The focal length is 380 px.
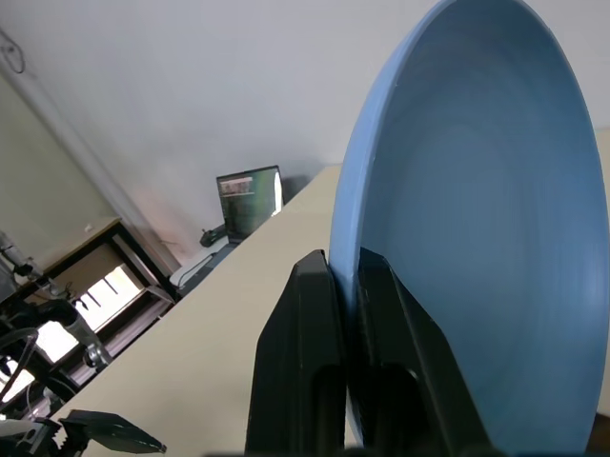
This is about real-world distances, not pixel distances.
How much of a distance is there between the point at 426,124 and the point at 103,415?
0.268 m

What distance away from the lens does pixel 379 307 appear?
0.228ft

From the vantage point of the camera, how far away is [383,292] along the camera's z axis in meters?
0.072

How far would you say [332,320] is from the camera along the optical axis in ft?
0.219

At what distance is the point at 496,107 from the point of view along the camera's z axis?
0.156 m

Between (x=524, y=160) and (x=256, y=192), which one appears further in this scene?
(x=256, y=192)

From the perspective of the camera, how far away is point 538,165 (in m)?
0.177

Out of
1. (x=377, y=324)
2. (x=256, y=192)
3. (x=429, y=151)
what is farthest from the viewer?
(x=256, y=192)

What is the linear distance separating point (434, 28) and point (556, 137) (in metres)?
0.103

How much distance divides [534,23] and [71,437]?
1.104ft

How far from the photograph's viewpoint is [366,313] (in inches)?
2.71

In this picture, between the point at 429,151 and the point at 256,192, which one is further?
the point at 256,192

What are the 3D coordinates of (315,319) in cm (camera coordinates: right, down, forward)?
(0.3, 1.6, 6.7)

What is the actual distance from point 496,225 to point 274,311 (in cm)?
13.7

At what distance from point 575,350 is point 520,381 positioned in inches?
1.30

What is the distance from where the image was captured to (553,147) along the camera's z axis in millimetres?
175

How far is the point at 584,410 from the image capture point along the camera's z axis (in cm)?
16.2

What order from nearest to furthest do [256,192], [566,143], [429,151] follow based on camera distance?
[429,151], [566,143], [256,192]

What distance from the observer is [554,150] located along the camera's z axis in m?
0.176

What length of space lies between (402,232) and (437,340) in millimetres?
67

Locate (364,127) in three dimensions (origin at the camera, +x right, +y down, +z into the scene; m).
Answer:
(0.015, -0.023, 0.086)

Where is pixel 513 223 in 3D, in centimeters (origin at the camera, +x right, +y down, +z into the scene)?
(10.1, -0.3, 17.7)

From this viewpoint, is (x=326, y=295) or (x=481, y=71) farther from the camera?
(x=481, y=71)
